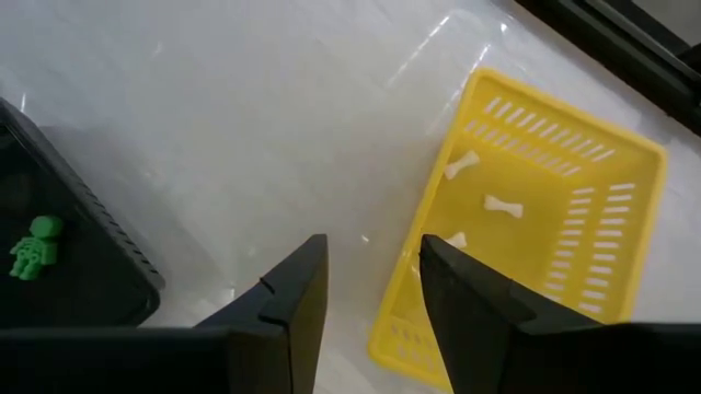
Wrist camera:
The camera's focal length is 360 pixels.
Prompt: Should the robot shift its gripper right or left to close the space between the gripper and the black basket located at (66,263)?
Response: Left

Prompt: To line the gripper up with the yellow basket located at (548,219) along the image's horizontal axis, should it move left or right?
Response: Right

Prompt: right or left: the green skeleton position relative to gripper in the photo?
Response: Left

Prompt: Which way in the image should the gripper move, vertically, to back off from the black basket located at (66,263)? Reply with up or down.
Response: Up

